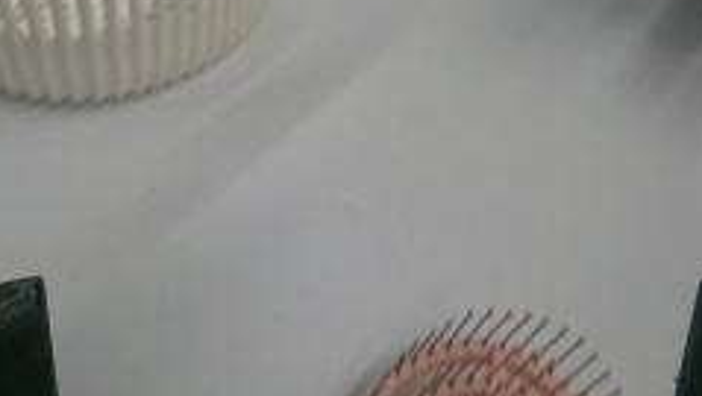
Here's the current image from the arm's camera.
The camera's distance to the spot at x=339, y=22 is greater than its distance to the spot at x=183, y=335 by 11.8 centimetres.
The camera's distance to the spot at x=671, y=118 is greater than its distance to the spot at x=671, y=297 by 7.1 centimetres.
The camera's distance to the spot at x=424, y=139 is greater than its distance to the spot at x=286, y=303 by 6.3 centimetres.
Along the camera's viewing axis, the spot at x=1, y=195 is 19.7 centimetres out.
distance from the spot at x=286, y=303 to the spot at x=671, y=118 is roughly 20.4 centimetres
